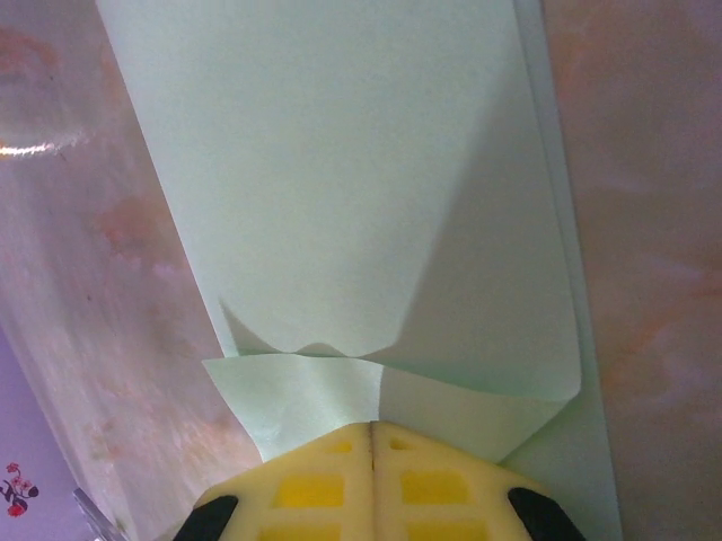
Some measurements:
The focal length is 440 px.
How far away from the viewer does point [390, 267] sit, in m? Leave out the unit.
0.076

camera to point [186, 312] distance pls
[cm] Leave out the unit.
14.0

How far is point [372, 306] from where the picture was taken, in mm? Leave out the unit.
82

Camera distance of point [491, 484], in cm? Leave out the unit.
6.5

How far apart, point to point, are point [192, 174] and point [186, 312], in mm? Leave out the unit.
51

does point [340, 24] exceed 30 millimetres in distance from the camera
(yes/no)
yes

